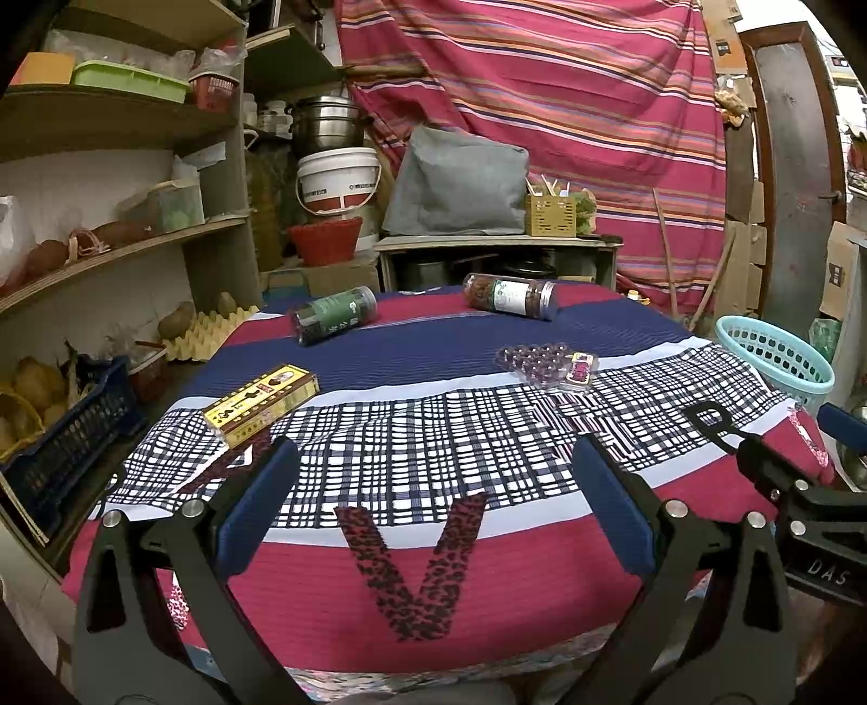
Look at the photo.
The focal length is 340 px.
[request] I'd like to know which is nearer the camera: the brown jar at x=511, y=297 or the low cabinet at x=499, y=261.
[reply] the brown jar
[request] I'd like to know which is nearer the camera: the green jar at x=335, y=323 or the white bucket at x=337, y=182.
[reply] the green jar
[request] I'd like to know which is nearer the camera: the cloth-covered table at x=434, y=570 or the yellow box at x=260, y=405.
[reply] the cloth-covered table
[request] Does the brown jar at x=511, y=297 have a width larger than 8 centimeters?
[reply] no
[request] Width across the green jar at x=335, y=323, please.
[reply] about 5.8 centimeters
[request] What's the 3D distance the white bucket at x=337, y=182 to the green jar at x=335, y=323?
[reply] about 75.8 centimeters
